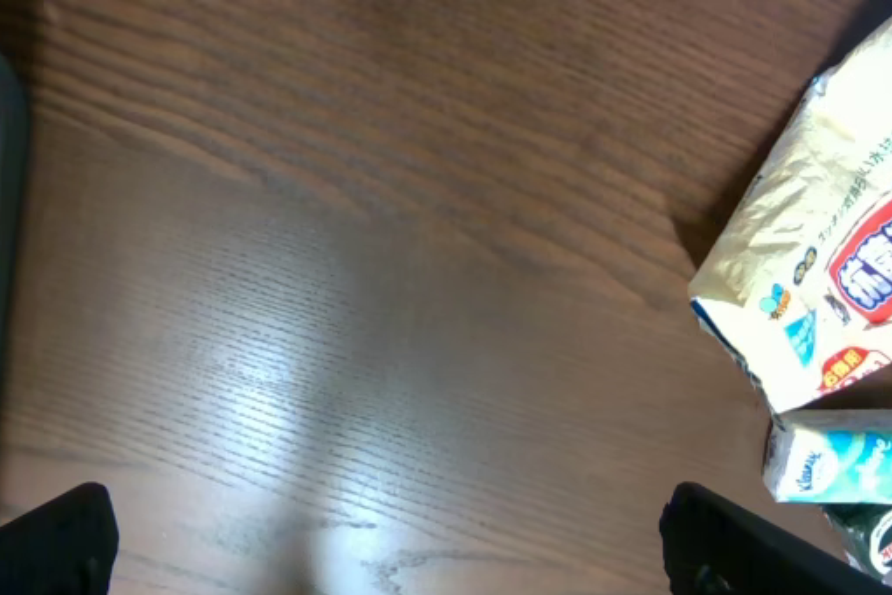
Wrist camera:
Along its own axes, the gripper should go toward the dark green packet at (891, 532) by 0.31 m to the right and 0.20 m down.
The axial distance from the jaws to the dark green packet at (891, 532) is 0.18 m.
